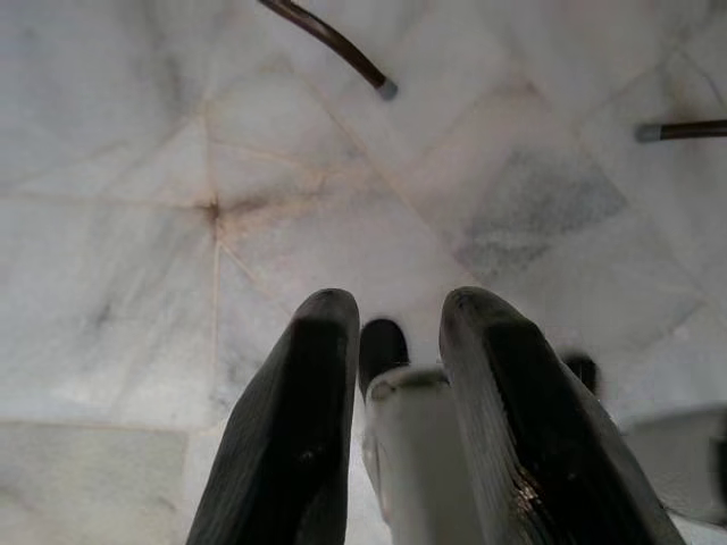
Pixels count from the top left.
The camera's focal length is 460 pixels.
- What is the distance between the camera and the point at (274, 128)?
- about 653 mm
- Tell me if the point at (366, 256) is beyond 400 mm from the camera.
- yes
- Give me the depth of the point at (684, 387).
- about 650 mm
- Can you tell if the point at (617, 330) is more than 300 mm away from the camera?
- yes
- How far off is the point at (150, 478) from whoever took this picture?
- about 635 mm
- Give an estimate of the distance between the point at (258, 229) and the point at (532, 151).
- about 407 mm
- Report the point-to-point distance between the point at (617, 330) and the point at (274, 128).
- about 567 mm
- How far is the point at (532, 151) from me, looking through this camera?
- about 658 mm
